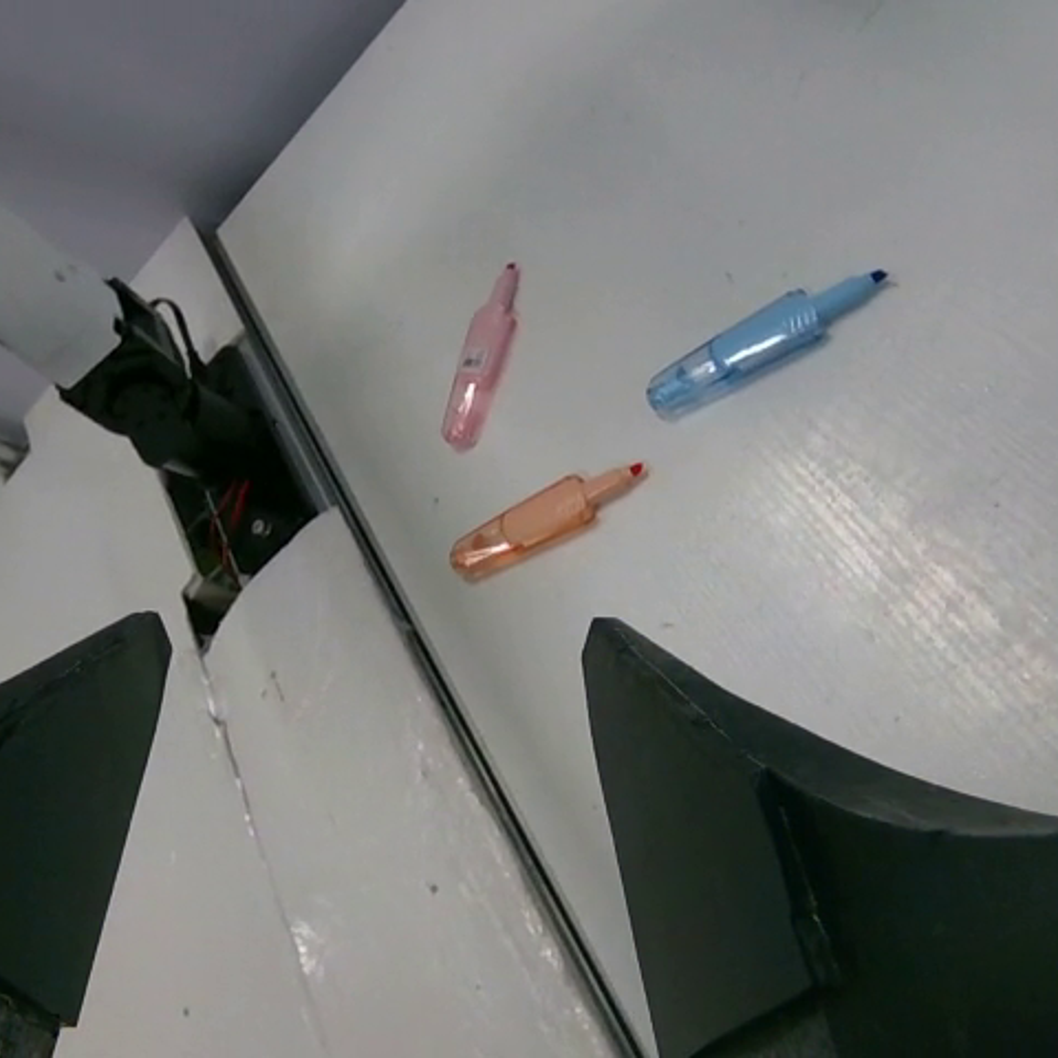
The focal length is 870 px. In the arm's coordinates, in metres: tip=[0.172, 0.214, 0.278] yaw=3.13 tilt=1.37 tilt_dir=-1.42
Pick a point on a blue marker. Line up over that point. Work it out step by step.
Blue marker: at (754, 347)
Where the gripper would land: (799, 800)
Gap right in the picture ~ 0.021 m (measured in the arm's xy plane; from this camera angle, the point appears left of the landing spot)
Gap up in the picture ~ 0.197 m
Picture right, in the arm's axes = (cos(yaw), sin(yaw)) = (cos(3.13), sin(3.13)) = (-1.000, 0.012)
Picture up, in the arm's axes = (-sin(yaw), cos(yaw)) = (-0.012, -1.000)
Move = gap right * picture right + gap up * picture up = 0.021 * (-1.000, 0.012) + 0.197 * (-0.012, -1.000) = (-0.023, -0.197) m
New position = tip + move = (0.172, 0.214) + (-0.023, -0.197) = (0.149, 0.017) m
Length of the move = sqrt((-0.023)**2 + (-0.197)**2) = 0.198 m
Lined up already (within 0.02 m)? 0.198 >= 0.02, so no
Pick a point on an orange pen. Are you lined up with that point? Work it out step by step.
Orange pen: at (558, 512)
Where the gripper would land: (799, 800)
Gap right in the picture ~ -0.088 m
Gap up in the picture ~ 0.146 m
Picture right, in the arm's axes = (cos(yaw), sin(yaw)) = (cos(3.13), sin(3.13)) = (-1.000, 0.012)
Picture up, in the arm's axes = (-sin(yaw), cos(yaw)) = (-0.012, -1.000)
Move = gap right * picture right + gap up * picture up = -0.088 * (-1.000, 0.012) + 0.146 * (-0.012, -1.000) = (0.086, -0.147) m
New position = tip + move = (0.172, 0.214) + (0.086, -0.147) = (0.258, 0.067) m
Length of the move = sqrt(0.086**2 + (-0.147)**2) = 0.170 m
Lined up (within 0.02 m)? 0.170 >= 0.02, so no
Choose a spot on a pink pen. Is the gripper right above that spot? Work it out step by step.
Pink pen: at (490, 329)
Where the gripper would land: (799, 800)
Gap right in the picture ~ -0.120 m
Gap up in the picture ~ 0.274 m
Picture right, in the arm's axes = (cos(yaw), sin(yaw)) = (cos(3.13), sin(3.13)) = (-1.000, 0.012)
Picture up, in the arm's axes = (-sin(yaw), cos(yaw)) = (-0.012, -1.000)
Move = gap right * picture right + gap up * picture up = -0.120 * (-1.000, 0.012) + 0.274 * (-0.012, -1.000) = (0.117, -0.275) m
New position = tip + move = (0.172, 0.214) + (0.117, -0.275) = (0.289, -0.061) m
Length of the move = sqrt(0.117**2 + (-0.275)**2) = 0.299 m
Lined up (within 0.02 m)? 0.299 >= 0.02, so no
